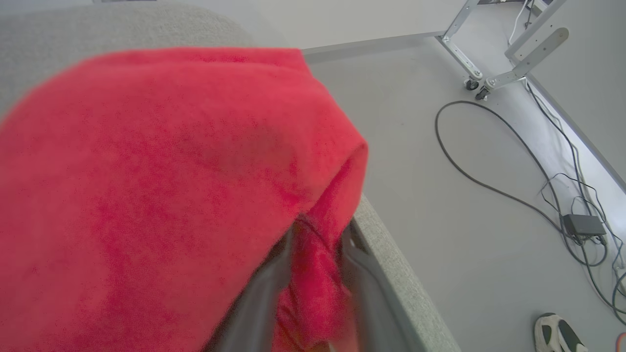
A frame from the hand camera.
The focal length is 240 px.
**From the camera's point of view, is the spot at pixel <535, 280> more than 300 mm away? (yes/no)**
Yes.

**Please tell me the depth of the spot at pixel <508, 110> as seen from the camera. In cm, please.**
The spot at pixel <508, 110> sits 83.4 cm from the camera.

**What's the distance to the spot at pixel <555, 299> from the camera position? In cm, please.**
The range from the camera to the spot at pixel <555, 299> is 55.6 cm.

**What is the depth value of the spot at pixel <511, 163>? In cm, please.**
The distance between the lens and the spot at pixel <511, 163> is 71.4 cm.

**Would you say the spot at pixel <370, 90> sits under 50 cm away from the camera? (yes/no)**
No.

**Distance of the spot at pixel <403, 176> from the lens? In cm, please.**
The range from the camera to the spot at pixel <403, 176> is 61.6 cm.

